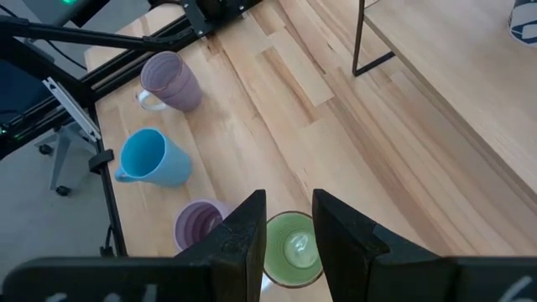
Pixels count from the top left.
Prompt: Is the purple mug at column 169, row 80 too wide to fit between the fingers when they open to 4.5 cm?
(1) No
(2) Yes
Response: 2

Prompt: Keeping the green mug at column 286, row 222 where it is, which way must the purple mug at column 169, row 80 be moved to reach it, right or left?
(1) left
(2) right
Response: 2

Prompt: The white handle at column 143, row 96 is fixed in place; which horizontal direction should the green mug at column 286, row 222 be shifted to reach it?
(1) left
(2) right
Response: 1

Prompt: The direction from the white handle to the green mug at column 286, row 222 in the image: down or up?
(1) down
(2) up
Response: 1

